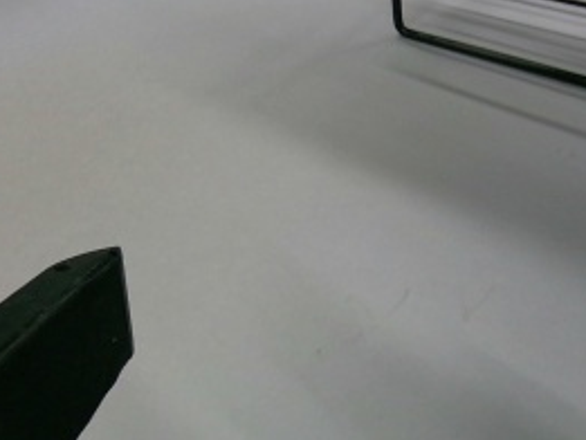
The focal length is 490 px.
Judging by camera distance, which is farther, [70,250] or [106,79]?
[106,79]

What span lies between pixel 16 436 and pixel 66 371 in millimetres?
12

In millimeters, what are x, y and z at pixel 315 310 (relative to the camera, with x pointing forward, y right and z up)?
(149, 7, -28)

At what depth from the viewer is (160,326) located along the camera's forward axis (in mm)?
157

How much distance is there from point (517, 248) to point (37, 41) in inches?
11.76

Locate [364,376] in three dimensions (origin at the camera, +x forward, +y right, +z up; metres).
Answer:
(0.133, 0.020, -0.043)

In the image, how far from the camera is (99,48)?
11.21 inches

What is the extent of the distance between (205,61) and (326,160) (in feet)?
0.337

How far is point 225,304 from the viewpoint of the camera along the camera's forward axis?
15.8 centimetres

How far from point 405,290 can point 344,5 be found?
177 millimetres

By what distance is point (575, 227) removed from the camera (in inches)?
5.83

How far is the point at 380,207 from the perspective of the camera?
0.170 m

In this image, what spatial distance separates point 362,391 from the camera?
0.131 m

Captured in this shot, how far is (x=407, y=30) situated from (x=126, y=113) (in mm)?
139

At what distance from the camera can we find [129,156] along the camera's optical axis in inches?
8.52

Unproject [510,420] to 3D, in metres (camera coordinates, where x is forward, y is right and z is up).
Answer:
(0.118, 0.054, -0.050)

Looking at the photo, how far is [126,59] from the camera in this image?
27.0cm

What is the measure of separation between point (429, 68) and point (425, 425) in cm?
15.2

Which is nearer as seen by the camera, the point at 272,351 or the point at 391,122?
the point at 272,351

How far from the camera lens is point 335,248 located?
0.163 meters

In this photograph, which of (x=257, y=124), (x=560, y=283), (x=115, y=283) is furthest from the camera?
(x=257, y=124)

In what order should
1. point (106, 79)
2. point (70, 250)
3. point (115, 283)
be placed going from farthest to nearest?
point (106, 79), point (70, 250), point (115, 283)
